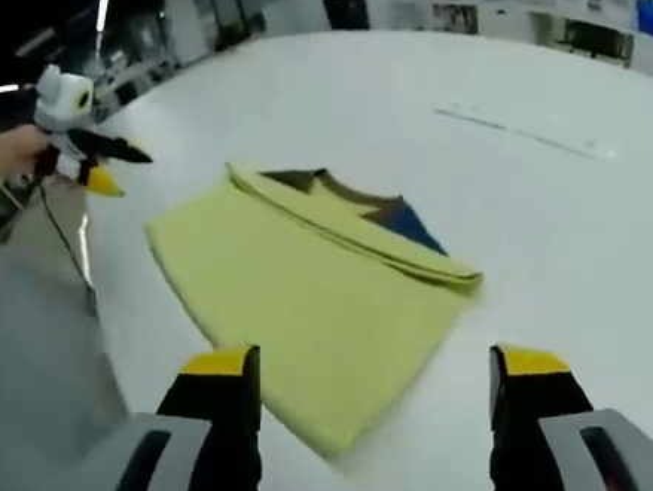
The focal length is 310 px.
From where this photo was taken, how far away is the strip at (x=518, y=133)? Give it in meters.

0.364 meters

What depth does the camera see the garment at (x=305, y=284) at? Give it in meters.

0.282 meters

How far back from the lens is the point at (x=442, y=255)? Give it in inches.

10.2 inches

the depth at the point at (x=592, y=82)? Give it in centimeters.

43.6 centimeters

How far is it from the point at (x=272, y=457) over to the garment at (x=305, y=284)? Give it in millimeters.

152 millimeters

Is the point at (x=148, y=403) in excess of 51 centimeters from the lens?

no

